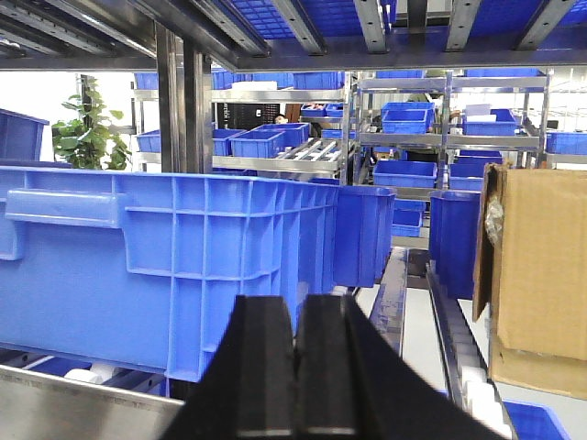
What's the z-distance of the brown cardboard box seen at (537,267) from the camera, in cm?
39.2 centimetres
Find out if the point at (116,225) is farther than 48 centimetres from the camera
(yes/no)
no
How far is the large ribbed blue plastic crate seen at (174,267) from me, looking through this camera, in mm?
347 millimetres
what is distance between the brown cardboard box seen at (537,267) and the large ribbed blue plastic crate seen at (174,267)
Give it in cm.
29.9 centimetres
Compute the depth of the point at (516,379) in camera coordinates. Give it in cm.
40.7 centimetres
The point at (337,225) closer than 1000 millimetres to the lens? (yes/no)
yes
